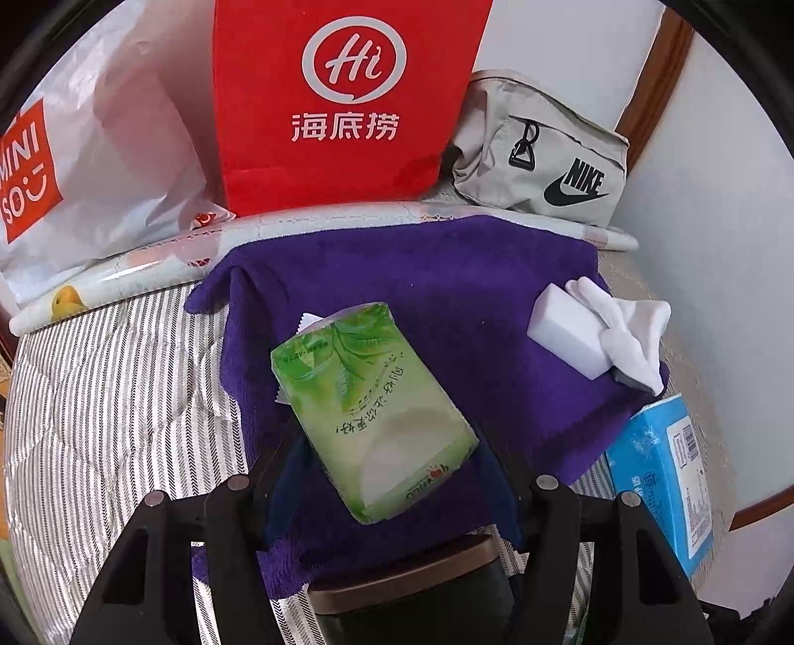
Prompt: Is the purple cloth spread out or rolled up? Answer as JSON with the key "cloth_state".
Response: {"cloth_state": "spread out"}

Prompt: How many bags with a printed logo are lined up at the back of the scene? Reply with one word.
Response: Three

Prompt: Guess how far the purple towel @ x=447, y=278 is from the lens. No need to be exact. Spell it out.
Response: twenty-five centimetres

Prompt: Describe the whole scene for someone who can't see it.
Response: A purple cloth lies on a striped, quilted surface, with a green pack in the middle and some white items to its right. Behind it are a long white roll, a white Miniso bag, a red bag marked "Hi" and a pale Nike bag. A blue package sits at the right, and black gripper parts show at the bottom.

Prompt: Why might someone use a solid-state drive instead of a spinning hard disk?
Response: A solid-state drive usually reads and writes data faster and has no moving parts to wear out.

